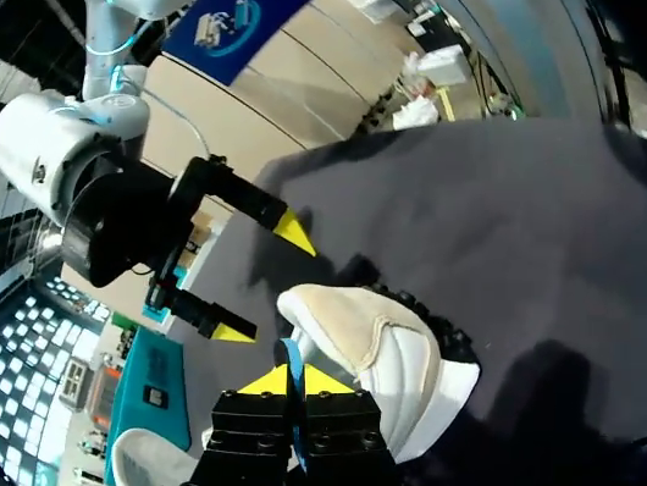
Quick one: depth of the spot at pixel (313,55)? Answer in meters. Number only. 1.86
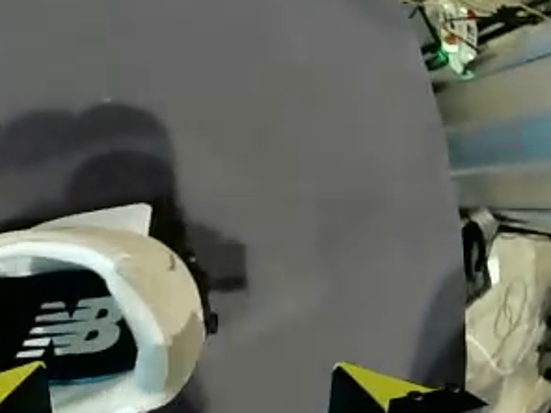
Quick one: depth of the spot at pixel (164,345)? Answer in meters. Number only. 0.11
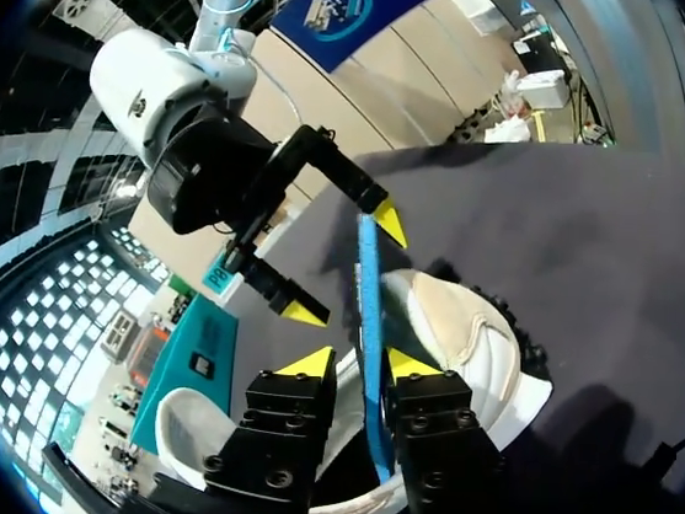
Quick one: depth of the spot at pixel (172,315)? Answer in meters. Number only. 5.84
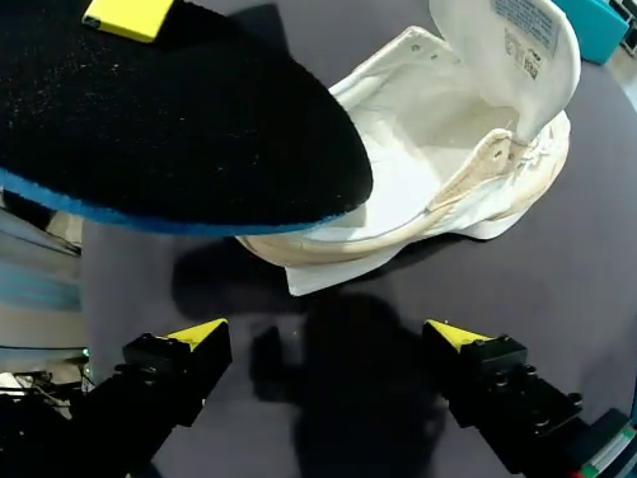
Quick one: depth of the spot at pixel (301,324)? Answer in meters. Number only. 0.19
